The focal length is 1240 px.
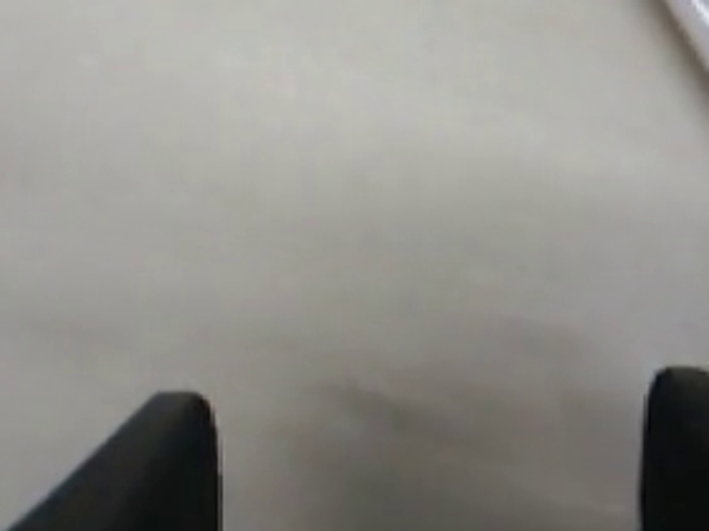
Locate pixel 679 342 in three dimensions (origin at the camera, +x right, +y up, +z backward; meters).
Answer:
(0.043, -0.010, -0.165)

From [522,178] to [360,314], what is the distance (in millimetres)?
28

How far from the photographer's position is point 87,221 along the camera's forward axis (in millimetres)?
168

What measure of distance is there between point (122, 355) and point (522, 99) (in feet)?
0.208

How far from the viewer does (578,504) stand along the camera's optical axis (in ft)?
0.543

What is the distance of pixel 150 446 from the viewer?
0.341ft

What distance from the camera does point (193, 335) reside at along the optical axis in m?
0.168

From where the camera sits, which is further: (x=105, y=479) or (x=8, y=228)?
(x=8, y=228)

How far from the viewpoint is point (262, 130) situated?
6.58 inches

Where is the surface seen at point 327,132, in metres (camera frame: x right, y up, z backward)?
(-0.004, 0.018, -0.167)

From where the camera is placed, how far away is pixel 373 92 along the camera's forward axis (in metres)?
0.166

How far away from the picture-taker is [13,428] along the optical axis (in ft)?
0.555

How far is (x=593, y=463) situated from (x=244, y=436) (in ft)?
0.151

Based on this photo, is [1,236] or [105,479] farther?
[1,236]

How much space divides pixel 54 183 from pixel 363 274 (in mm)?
43

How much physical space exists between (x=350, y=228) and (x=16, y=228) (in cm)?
4.5

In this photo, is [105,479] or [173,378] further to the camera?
[173,378]

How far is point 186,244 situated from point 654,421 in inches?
3.00

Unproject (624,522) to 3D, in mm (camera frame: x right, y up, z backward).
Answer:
(35, -33, -165)

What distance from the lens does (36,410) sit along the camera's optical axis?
0.554ft

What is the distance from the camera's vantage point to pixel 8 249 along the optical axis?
0.169m
